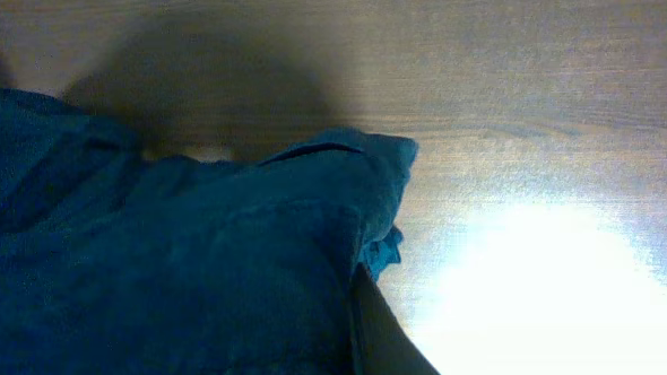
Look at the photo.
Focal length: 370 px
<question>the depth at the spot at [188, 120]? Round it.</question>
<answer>Around 0.46 m</answer>
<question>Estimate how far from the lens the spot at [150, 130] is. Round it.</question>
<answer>Around 0.47 m</answer>
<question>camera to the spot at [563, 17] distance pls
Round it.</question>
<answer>Around 0.39 m</answer>
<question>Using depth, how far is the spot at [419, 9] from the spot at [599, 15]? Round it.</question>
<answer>Around 0.19 m</answer>
